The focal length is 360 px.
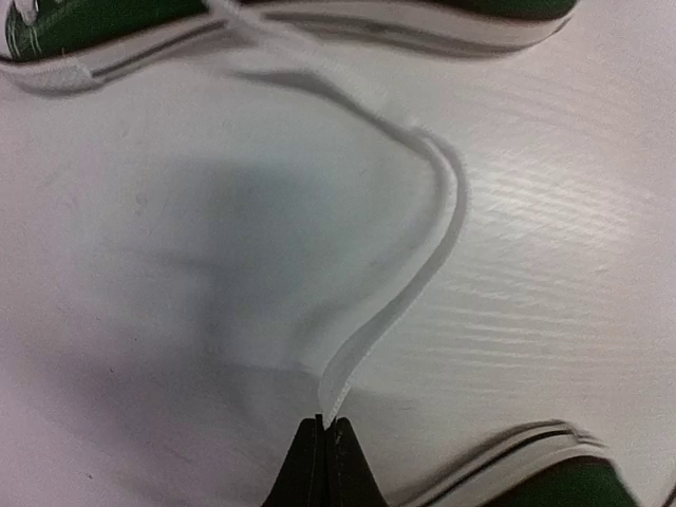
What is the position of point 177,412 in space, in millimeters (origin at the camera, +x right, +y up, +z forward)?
(-64, -70, 131)

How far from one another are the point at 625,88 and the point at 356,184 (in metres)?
0.109

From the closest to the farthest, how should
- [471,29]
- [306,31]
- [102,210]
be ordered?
[471,29] < [306,31] < [102,210]

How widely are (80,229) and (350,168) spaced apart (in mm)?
116

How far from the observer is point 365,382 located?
4.61 inches

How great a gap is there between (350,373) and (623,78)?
148 mm

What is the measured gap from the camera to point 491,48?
95 millimetres

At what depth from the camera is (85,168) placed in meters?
0.126

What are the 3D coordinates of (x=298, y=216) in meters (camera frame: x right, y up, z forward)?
(-0.010, 0.010, 0.115)

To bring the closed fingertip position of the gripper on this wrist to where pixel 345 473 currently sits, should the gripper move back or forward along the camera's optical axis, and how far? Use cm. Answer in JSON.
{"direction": "back", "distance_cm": 3.0}

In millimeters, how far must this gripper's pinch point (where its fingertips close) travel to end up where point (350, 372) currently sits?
27

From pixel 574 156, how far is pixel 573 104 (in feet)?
0.061

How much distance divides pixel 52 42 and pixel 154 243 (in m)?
0.088

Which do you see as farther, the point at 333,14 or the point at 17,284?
the point at 17,284

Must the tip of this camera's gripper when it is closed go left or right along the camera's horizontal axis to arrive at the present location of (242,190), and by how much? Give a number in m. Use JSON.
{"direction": "left", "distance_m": 0.029}

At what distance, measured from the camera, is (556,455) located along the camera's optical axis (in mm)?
89

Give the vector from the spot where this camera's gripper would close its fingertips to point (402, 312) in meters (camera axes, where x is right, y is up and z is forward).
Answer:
(0.023, 0.031, 0.019)

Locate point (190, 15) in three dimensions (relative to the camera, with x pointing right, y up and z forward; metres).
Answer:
(-0.045, 0.075, 0.094)

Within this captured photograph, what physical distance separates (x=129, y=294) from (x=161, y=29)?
3.96 inches

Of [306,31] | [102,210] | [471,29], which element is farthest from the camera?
[102,210]

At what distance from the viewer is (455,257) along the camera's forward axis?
0.108m

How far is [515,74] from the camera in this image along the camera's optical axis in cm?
9.9

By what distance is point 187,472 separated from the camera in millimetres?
136

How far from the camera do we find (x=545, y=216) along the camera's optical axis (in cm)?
10.2

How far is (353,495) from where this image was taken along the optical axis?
0.057 m

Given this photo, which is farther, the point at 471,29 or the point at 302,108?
the point at 302,108

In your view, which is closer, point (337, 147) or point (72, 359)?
point (337, 147)
